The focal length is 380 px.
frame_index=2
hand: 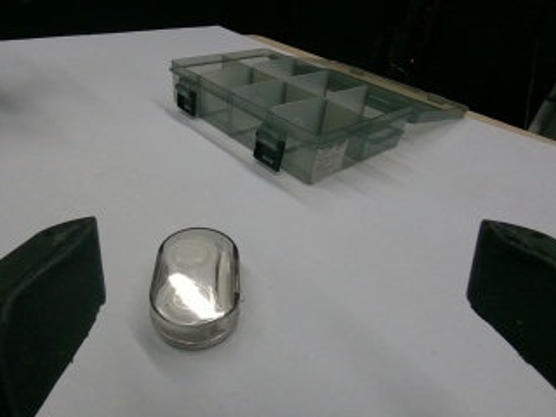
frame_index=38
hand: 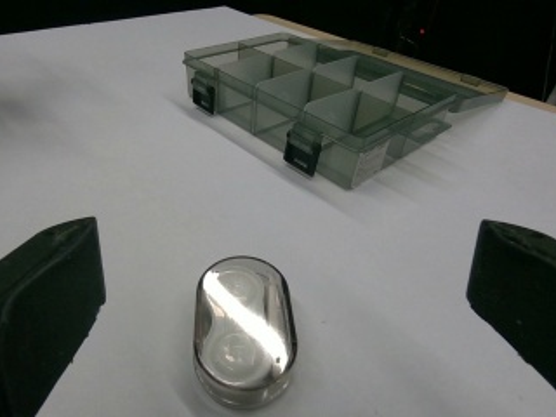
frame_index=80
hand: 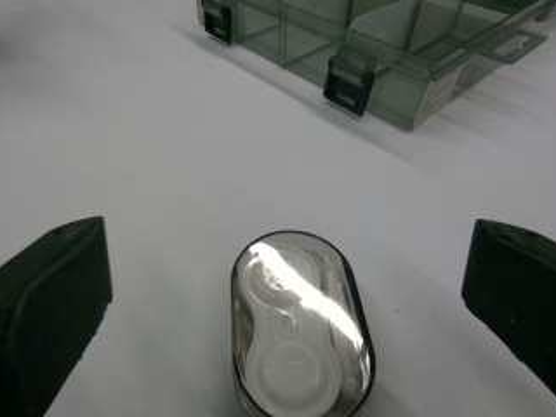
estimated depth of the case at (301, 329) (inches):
4.4
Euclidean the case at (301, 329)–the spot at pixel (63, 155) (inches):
6.0
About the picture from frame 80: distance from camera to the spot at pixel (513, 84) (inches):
9.6
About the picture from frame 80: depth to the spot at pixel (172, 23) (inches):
11.6
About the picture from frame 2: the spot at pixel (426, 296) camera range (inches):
8.3
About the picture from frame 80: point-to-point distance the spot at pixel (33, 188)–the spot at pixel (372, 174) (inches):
6.4
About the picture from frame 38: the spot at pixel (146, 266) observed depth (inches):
7.6
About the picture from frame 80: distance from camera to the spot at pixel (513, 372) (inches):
4.9
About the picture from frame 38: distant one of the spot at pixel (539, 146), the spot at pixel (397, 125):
spot at pixel (539, 146)
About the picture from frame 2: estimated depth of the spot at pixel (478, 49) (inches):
65.8
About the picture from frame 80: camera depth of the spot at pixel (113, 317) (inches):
5.1
